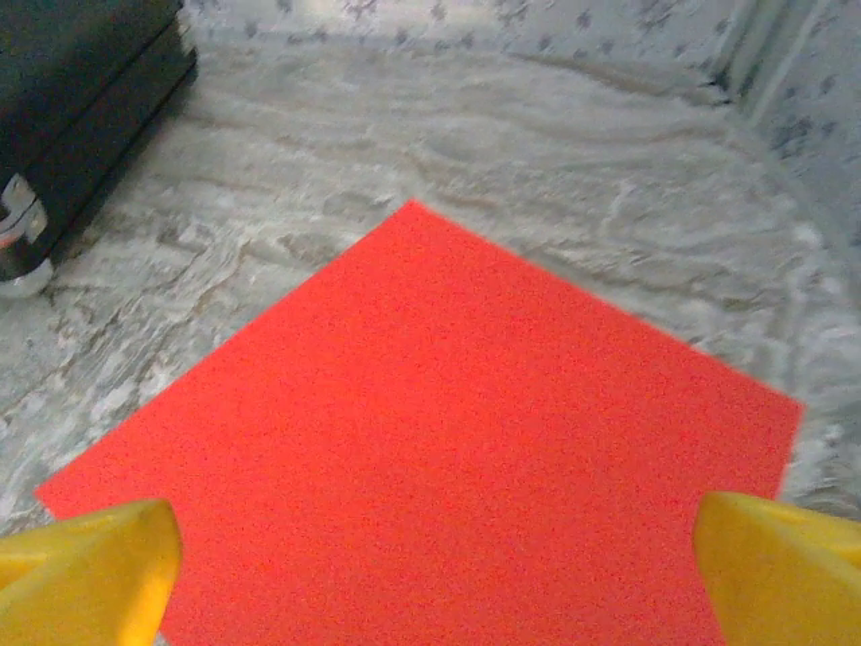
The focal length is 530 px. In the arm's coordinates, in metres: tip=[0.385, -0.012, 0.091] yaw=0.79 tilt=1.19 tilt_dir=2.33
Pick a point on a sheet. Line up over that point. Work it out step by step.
Sheet: at (444, 405)
Going straight down, the gripper lands at: (421, 626)
Offset right in the picture: about 0.009 m
Offset up in the picture: about 0.073 m
Picture right, in the arm's axes = (cos(yaw), sin(yaw)) = (cos(0.79), sin(0.79)) = (0.704, 0.710)
Picture up, in the arm's axes = (-sin(yaw), cos(yaw)) = (-0.710, 0.704)
Move = offset right * picture right + offset up * picture up = 0.009 * (0.704, 0.710) + 0.073 * (-0.710, 0.704) = (-0.045, 0.058) m
Goal = tip + move = (0.385, -0.012) + (-0.045, 0.058) = (0.340, 0.046) m
Distance to move = sqrt((-0.045)^2 + 0.058^2) = 0.073 m
Lined up to begin with (within 0.02 m)? 0.073 >= 0.02, so no
